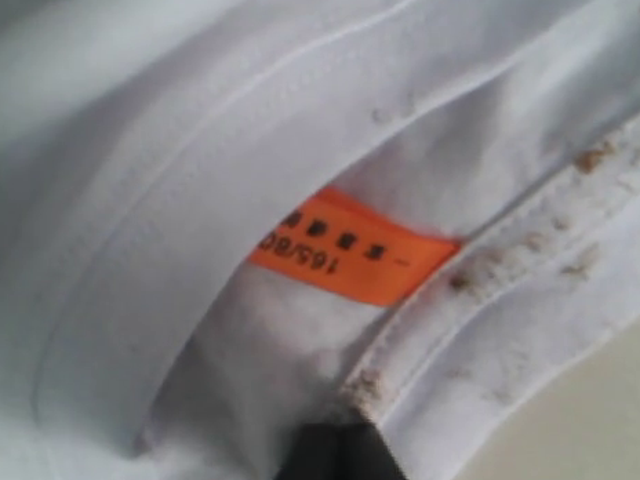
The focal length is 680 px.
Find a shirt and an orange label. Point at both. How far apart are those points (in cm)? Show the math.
Shirt: pixel (533, 305), depth ≈ 10.6 cm
Orange label: pixel (353, 251), depth ≈ 10.6 cm
Difference in the image plane ≈ 2.9 cm
Depth difference = 10.6 − 10.6 = 0.0 cm
Total distance = √(difference in the image plane² + depth difference²) = √(2.9² + 0.0²) = 2.9 cm
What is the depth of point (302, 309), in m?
0.110
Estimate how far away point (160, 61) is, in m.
0.096
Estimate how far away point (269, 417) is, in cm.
11.3
